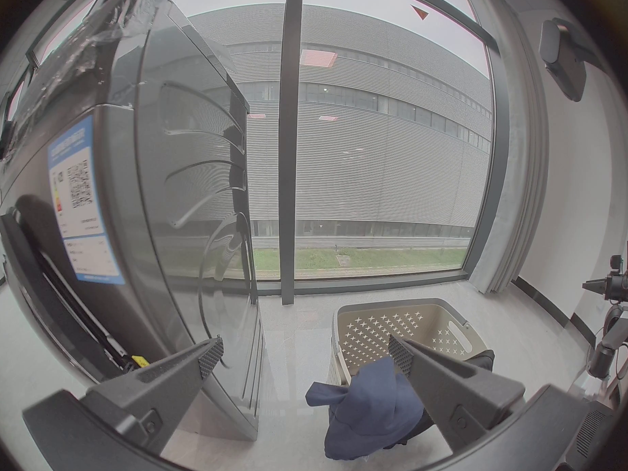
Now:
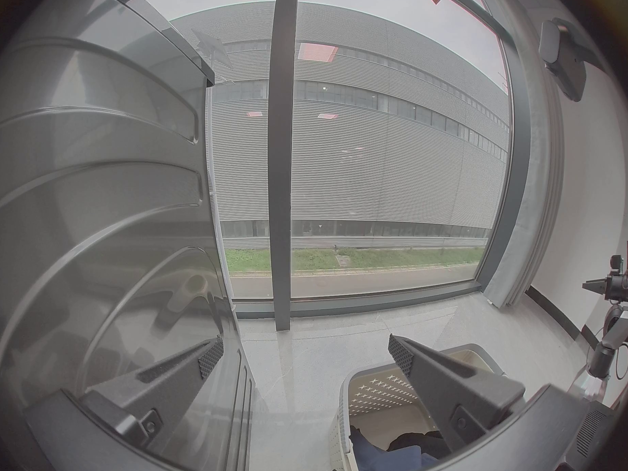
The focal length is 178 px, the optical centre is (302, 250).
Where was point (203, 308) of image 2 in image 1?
[243, 253]
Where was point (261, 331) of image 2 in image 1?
[269, 305]
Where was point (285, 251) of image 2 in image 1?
[291, 233]
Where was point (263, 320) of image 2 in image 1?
[270, 297]
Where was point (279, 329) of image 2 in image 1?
[284, 303]
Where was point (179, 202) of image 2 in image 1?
[238, 186]
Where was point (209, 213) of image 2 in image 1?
[247, 196]
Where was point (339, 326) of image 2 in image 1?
[335, 302]
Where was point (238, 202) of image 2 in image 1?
[253, 196]
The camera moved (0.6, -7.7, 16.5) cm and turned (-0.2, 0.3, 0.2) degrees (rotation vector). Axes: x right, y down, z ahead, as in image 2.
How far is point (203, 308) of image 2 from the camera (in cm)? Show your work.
Same point in image 1: (243, 253)
Lens distortion: too large to triangulate
Estimated depth ~ 22.9 cm
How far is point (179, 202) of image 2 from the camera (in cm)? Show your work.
Same point in image 1: (238, 186)
Lens distortion: too large to triangulate
Estimated depth ~ 17.4 cm
